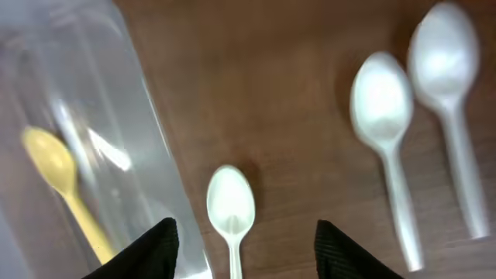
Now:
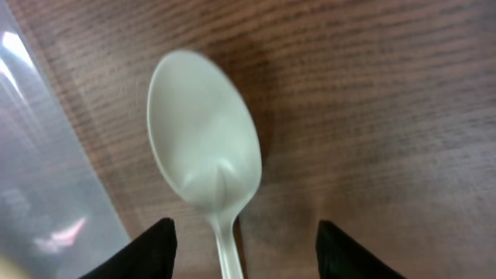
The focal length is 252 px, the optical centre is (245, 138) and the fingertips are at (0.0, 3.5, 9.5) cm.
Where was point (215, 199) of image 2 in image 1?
[231, 229]
